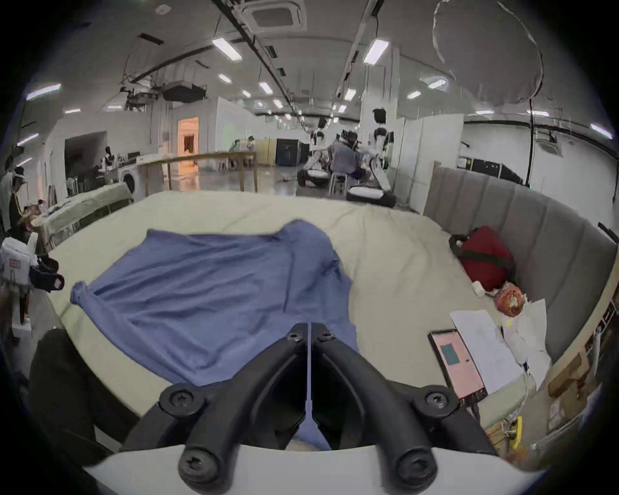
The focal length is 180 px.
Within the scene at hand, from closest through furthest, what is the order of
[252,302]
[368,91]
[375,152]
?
[252,302], [375,152], [368,91]

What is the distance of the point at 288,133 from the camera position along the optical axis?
22.482 ft

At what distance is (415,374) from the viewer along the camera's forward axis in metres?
0.204

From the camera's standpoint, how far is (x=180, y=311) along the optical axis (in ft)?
0.866

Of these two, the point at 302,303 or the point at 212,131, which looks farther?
the point at 212,131

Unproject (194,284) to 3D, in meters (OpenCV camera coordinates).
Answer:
(-0.241, 0.076, 0.330)

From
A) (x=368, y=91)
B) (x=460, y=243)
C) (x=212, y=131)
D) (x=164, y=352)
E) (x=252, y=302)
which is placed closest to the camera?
(x=164, y=352)

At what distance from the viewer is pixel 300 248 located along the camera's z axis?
0.467 meters

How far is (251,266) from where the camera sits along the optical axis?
402 mm

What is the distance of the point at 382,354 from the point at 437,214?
0.936 m

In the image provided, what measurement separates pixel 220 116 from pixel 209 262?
770.3 centimetres

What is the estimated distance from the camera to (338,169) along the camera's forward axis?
2851 mm

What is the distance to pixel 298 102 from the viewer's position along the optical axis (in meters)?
6.364

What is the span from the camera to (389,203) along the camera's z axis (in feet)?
7.622

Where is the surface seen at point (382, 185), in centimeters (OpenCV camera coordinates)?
(103.1, -88.6, 235.8)

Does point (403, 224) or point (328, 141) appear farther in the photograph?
point (328, 141)

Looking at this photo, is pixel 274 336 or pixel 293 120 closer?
pixel 274 336

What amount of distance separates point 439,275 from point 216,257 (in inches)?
23.89

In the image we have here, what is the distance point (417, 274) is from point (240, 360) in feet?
1.514

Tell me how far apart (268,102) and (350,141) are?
681.0 centimetres

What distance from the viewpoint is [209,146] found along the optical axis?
18.447 feet

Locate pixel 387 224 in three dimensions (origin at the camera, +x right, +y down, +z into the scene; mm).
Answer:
(356, -107, 784)

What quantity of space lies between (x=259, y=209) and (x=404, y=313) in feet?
2.351
